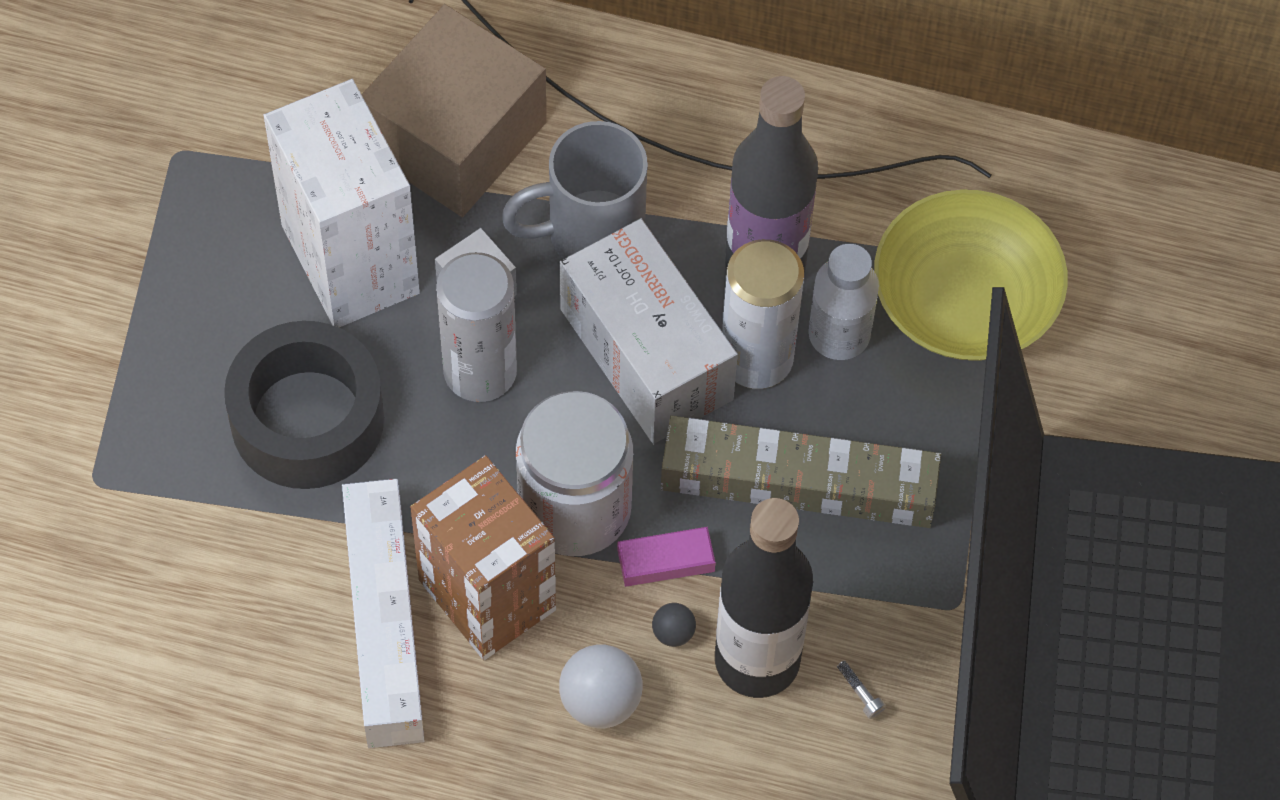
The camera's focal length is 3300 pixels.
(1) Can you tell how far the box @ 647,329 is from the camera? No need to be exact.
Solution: 231 centimeters
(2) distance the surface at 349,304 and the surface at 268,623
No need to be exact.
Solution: 24 centimeters
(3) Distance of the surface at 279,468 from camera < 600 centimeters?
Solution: Yep
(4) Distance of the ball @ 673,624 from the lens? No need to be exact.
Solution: 226 centimeters
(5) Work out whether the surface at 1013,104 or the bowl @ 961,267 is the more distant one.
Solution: The surface at 1013,104
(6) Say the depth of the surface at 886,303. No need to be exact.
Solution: 237 centimeters
